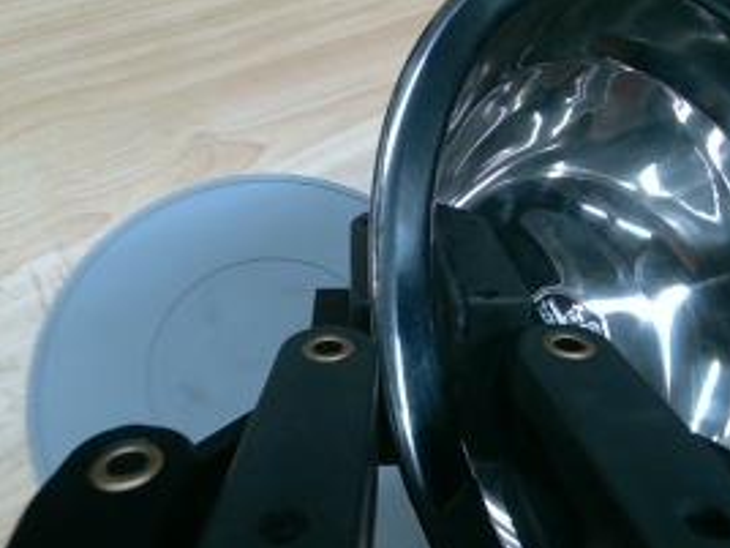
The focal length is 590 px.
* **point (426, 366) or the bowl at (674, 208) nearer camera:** Point (426, 366).
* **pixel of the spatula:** Not found.
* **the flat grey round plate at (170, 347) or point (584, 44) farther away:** The flat grey round plate at (170, 347).
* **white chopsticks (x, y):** Not in the image.
